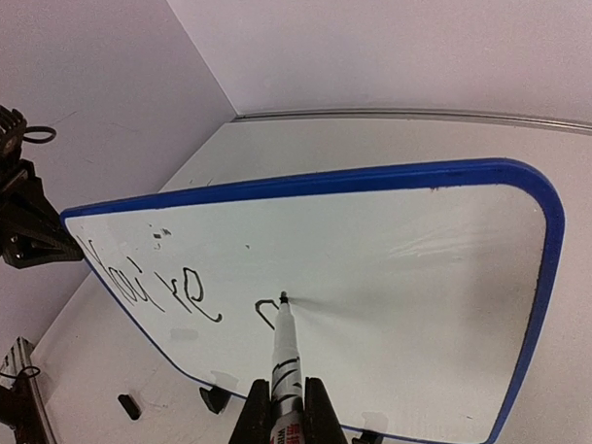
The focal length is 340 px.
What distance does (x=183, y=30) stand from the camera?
0.683m

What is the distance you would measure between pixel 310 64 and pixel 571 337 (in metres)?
0.594

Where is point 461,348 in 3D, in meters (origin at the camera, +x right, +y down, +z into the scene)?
(0.067, 0.051, 0.118)

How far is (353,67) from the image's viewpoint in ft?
1.806

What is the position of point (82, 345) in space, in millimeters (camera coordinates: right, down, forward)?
(-355, 205, 454)

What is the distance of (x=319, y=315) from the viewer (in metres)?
0.144

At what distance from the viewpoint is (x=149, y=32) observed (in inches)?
24.51

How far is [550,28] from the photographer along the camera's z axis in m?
0.298

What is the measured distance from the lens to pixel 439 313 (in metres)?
0.112

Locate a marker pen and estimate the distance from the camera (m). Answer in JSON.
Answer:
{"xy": [282, 349], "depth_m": 0.110}

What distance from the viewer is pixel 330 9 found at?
47.5cm

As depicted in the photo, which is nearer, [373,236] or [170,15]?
[373,236]

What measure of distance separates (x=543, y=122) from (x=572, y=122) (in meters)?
0.054

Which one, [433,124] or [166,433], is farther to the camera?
[433,124]

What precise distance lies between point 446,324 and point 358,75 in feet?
1.774

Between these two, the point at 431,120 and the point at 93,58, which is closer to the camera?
the point at 431,120

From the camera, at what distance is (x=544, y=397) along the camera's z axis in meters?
0.182
